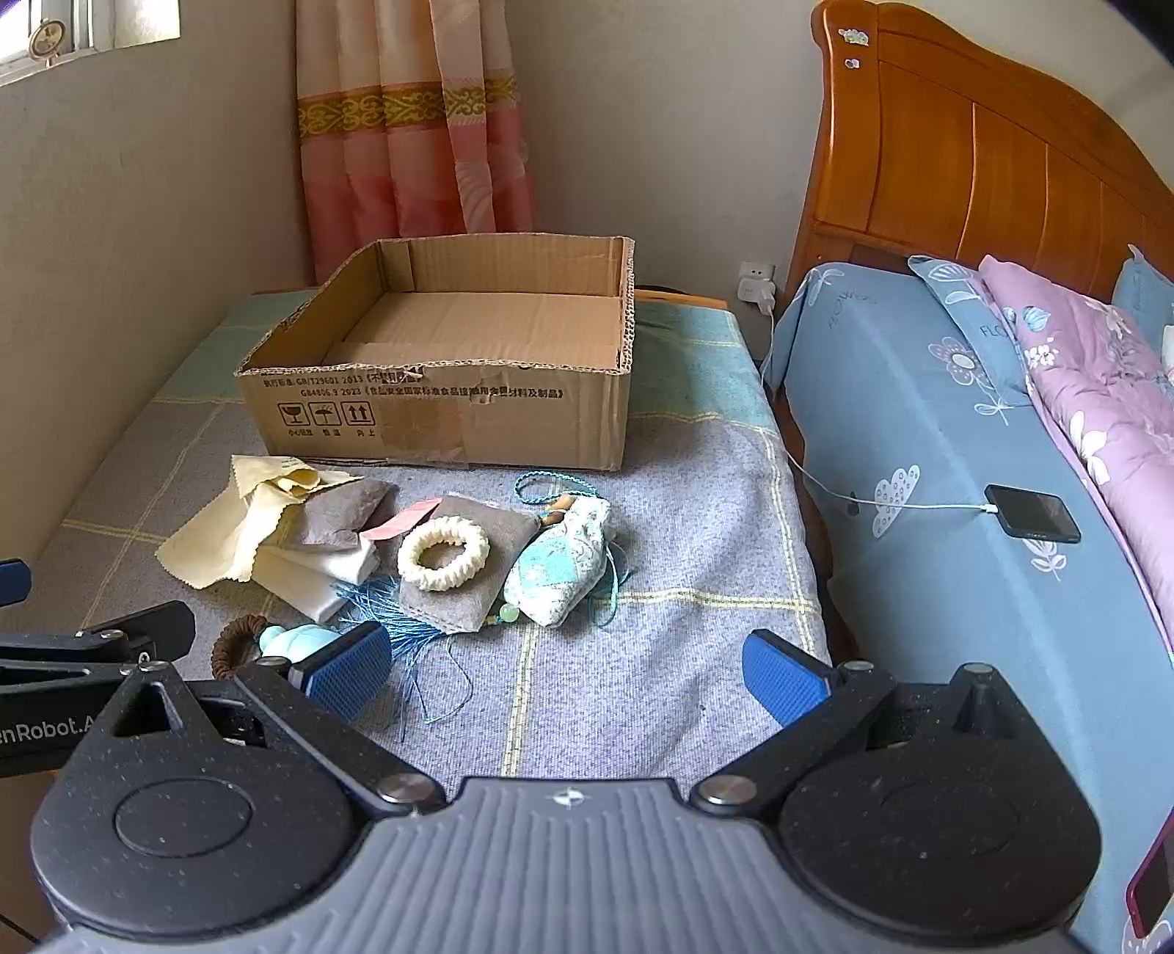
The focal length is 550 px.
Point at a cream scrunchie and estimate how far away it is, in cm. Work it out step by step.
Position in the image: (458, 531)
Endpoints: (398, 568), (486, 539)
Size in the image = √((486 − 398)² + (568 − 539)²) = 93 px
Physical size ≈ 4.8 cm
Distance from the camera = focal length × physical size / size in the image = 550 × 4.8 / 93 = 28.4 cm
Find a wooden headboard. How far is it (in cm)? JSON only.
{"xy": [947, 150], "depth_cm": 74.0}
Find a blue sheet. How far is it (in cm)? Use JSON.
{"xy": [931, 594], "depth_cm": 56.6}
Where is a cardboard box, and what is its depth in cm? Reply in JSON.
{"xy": [527, 385], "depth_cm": 29.6}
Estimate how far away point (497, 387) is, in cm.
29.8
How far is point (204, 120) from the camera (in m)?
0.40
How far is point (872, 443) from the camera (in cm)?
73.3
